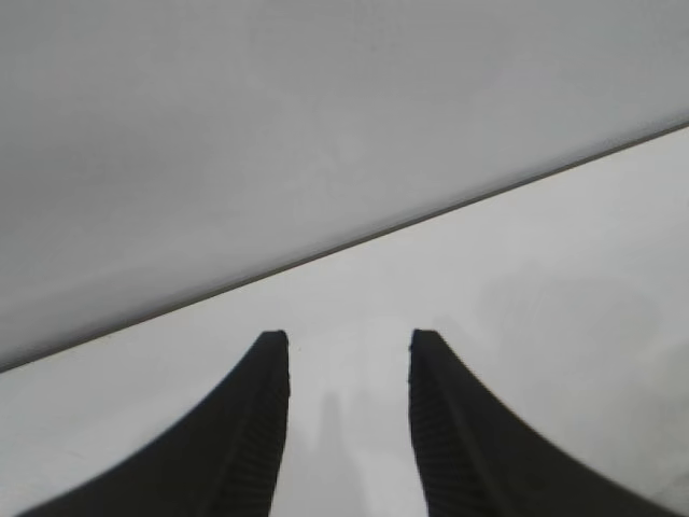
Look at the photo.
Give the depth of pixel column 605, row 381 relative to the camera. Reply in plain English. The camera is separated from pixel column 605, row 381 by 29.1 centimeters.
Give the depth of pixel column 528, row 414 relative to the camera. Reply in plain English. The camera is separated from pixel column 528, row 414 by 28.3 centimeters.
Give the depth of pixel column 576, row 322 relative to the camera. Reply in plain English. The camera is separated from pixel column 576, row 322 by 30.7 centimeters.
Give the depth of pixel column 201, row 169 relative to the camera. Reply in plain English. The camera is separated from pixel column 201, row 169 by 24.1 centimeters.
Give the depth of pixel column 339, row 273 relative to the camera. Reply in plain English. The camera is separated from pixel column 339, row 273 by 31.9 centimeters.
